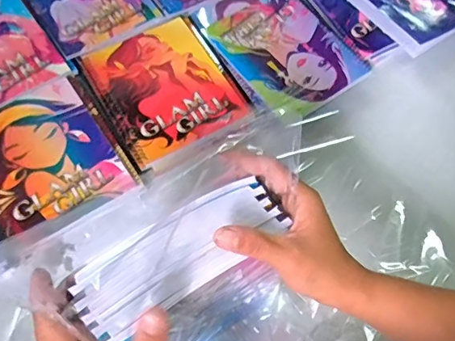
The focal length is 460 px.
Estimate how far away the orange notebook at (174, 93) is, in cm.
60.0
